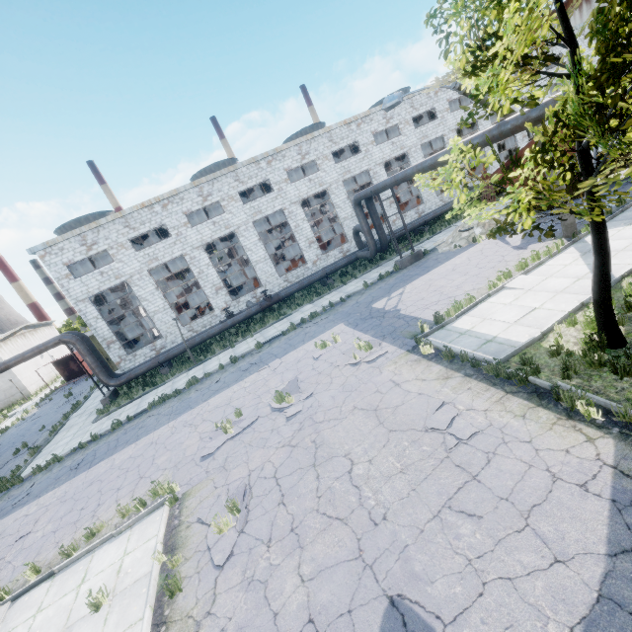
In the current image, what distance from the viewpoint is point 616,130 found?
448cm

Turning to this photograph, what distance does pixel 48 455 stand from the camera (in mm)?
16859

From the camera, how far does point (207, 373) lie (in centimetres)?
1720

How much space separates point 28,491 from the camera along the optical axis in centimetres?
1375

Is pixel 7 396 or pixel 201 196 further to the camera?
pixel 7 396

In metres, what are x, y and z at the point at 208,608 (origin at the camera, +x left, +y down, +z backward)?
(1.89, 5.16, -5.57)

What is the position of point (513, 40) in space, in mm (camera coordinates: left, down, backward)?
(-2910, -4063, -4668)

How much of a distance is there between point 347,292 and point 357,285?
98cm

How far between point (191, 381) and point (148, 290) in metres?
11.2

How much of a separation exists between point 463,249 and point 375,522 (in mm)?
16409

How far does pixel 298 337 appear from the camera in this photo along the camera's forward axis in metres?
16.7

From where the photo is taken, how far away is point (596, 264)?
642 cm

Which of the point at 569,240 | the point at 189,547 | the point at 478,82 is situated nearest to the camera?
the point at 478,82

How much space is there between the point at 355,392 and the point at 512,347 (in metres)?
4.51

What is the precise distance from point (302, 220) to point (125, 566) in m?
25.0

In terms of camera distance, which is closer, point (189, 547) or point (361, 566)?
point (361, 566)

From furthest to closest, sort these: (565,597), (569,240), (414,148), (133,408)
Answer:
(414,148), (133,408), (569,240), (565,597)

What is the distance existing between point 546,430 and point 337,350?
806 cm

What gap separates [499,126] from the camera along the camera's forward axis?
1062 centimetres

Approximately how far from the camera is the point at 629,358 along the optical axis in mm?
6293

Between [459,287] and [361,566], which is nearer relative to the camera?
[361,566]

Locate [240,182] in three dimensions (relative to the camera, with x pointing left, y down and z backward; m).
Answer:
(6.11, -10.82, -25.56)

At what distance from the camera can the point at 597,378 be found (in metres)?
6.40
